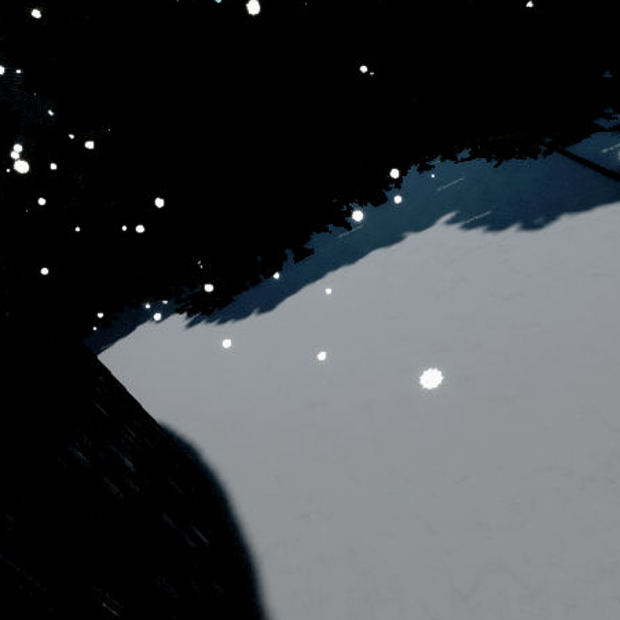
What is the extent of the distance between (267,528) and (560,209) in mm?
5642

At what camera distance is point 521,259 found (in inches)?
217

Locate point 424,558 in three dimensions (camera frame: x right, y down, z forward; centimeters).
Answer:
(81, 173, 310)

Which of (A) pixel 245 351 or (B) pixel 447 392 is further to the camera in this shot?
(A) pixel 245 351

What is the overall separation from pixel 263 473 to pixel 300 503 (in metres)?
0.77

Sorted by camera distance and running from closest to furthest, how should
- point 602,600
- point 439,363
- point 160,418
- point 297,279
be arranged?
point 602,600 → point 439,363 → point 160,418 → point 297,279

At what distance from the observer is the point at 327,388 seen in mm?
5462

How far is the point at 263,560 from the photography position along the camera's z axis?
3.90 meters

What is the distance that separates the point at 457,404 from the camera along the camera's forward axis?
408cm

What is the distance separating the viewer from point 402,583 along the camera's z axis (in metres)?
3.05

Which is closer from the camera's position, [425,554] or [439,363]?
[425,554]

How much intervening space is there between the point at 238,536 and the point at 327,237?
25.9 feet

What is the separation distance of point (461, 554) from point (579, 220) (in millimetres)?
4645

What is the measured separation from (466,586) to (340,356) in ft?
11.1

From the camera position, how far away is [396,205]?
1029 cm

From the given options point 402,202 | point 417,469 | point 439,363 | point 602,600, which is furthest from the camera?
point 402,202

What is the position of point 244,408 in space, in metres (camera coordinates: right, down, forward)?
(-0.86, 1.32, 6.15)

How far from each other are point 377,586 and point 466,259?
454cm

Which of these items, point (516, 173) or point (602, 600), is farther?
point (516, 173)

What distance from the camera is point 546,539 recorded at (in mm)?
2745

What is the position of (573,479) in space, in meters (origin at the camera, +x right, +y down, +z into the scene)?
(1.84, 1.17, 2.94)

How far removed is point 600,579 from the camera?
2.42 m

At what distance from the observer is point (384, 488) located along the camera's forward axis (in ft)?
12.4
